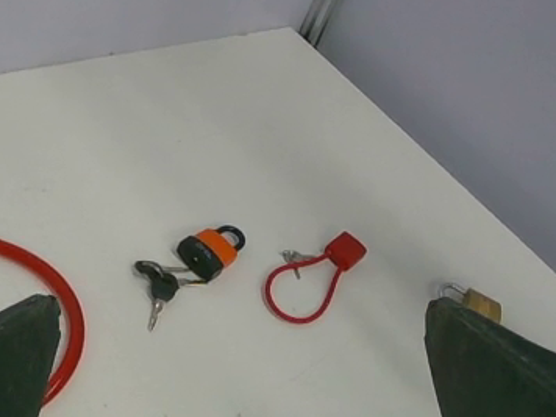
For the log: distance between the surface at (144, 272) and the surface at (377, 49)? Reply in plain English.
That's roughly 0.561 m.
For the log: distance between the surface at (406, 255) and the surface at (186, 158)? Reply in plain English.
That's roughly 0.273 m.
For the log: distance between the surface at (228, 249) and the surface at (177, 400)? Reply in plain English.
That's roughly 0.158 m.
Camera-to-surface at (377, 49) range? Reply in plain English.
The surface at (377, 49) sits about 0.936 m away.
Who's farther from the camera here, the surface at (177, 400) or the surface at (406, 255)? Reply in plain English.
My answer is the surface at (406, 255).
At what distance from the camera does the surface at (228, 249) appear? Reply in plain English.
0.584 m, roughly.
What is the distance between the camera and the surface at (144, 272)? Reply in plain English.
The depth is 0.546 m.
